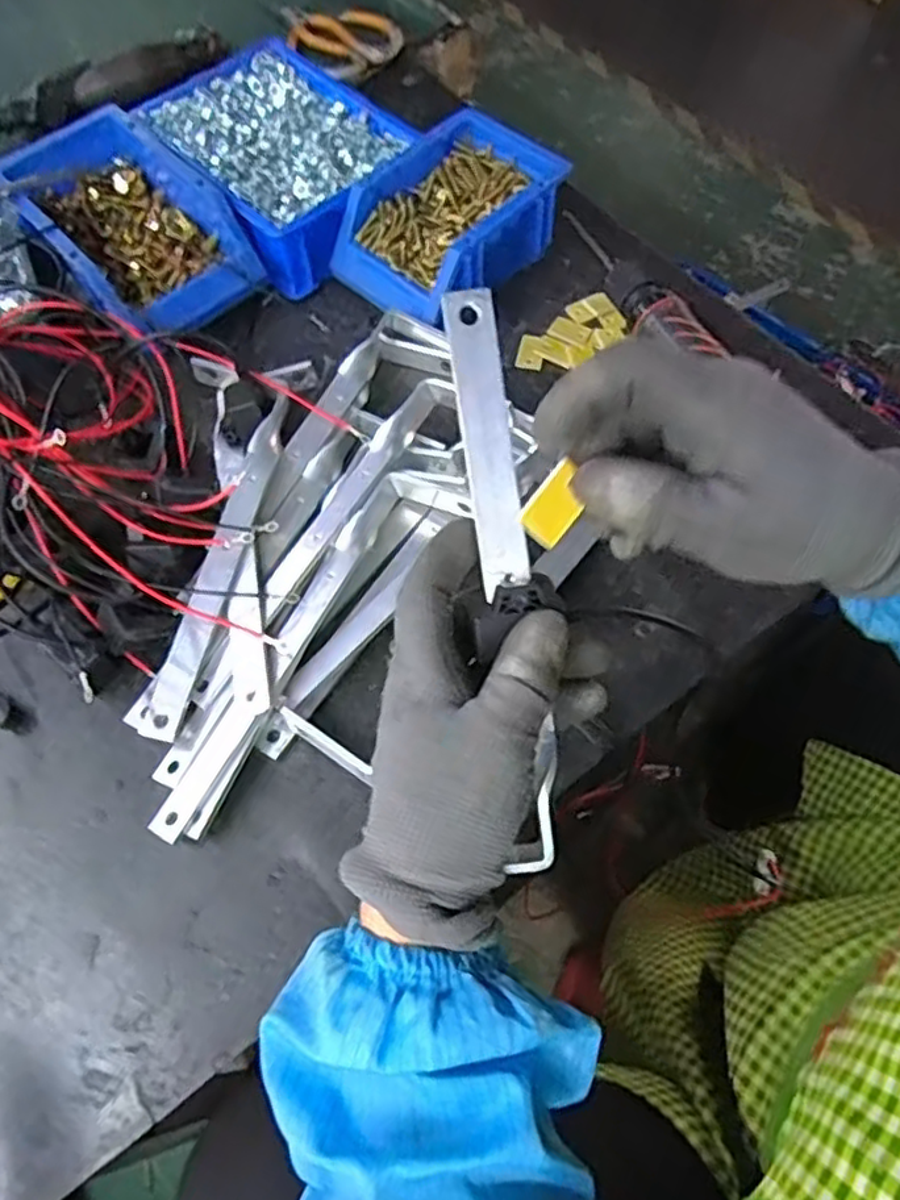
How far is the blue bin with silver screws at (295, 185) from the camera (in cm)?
61.6
